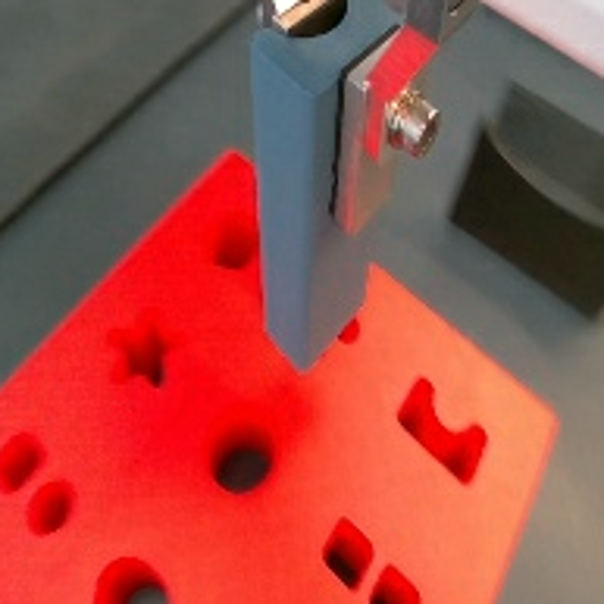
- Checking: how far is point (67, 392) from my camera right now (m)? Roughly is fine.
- 0.24 metres, roughly.
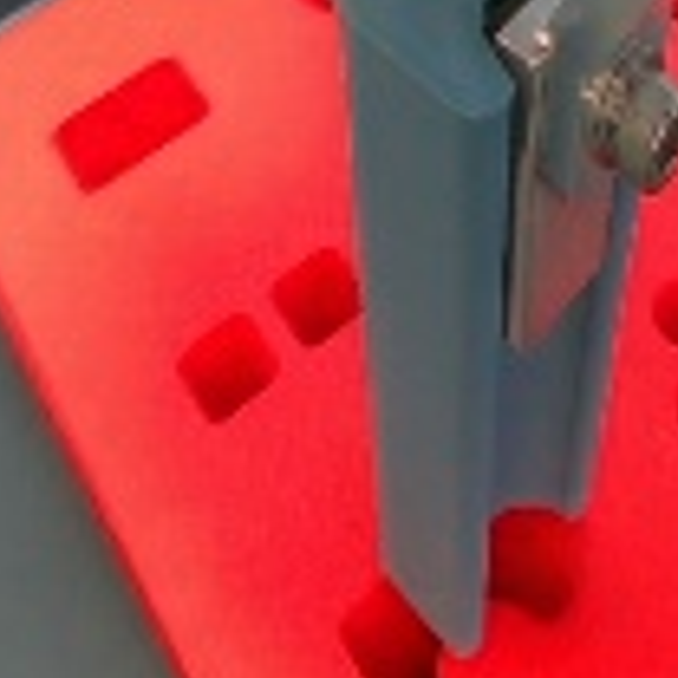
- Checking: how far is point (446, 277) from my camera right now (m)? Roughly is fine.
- 0.14 metres, roughly.
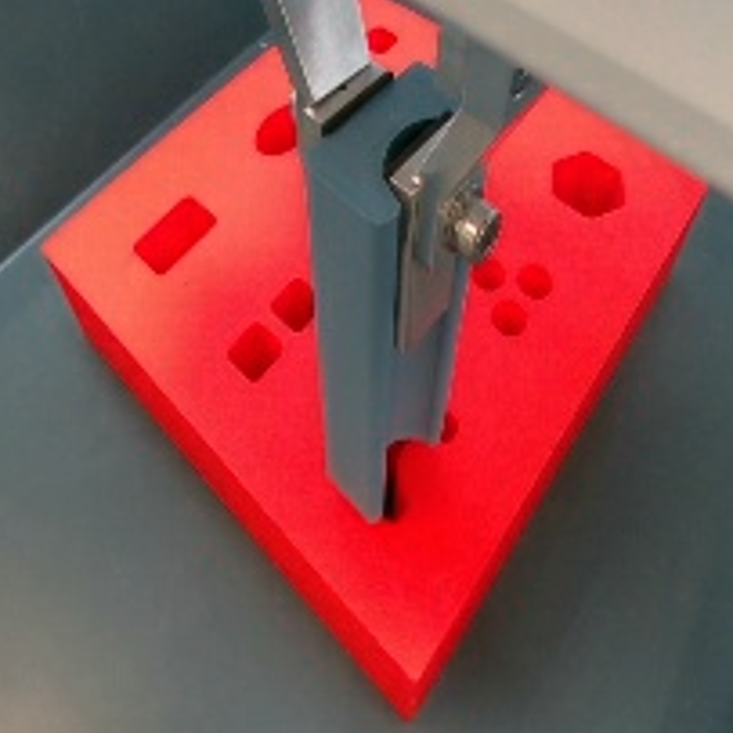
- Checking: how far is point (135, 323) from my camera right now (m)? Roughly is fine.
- 0.24 metres, roughly.
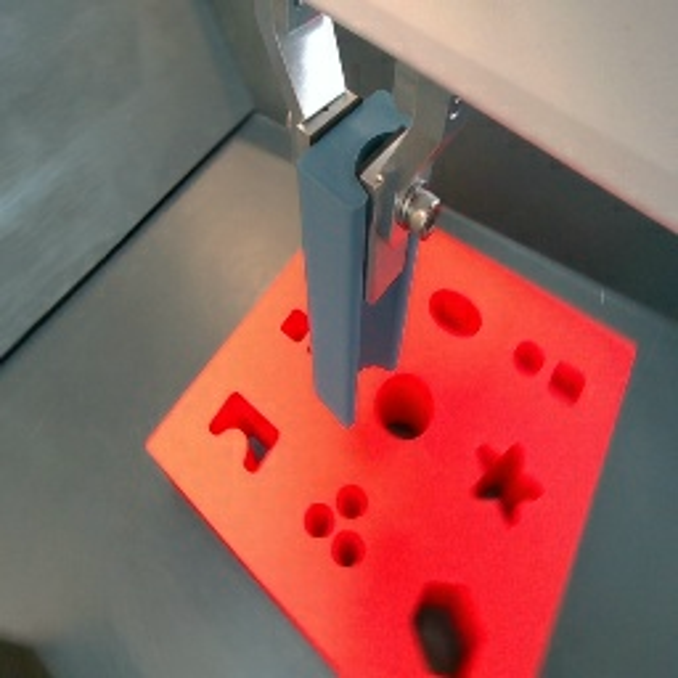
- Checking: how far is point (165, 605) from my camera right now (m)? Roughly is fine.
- 0.26 metres, roughly.
